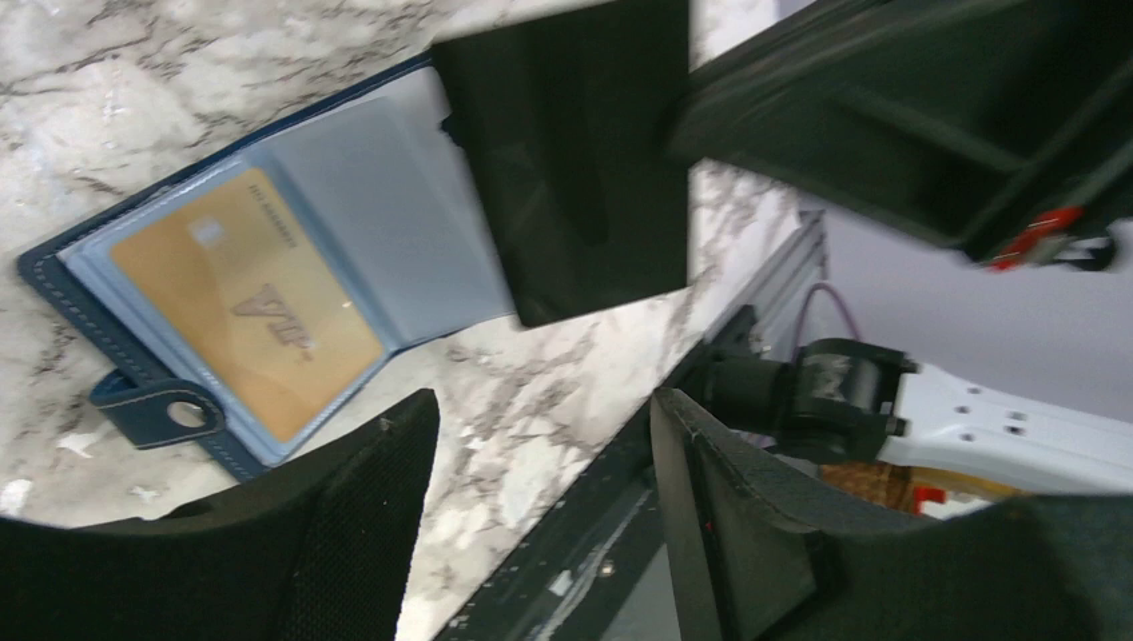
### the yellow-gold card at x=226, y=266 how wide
Close to 5.4 centimetres.

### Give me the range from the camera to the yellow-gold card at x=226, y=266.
19.2 centimetres from the camera.

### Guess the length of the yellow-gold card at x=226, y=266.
Roughly 8.4 centimetres.

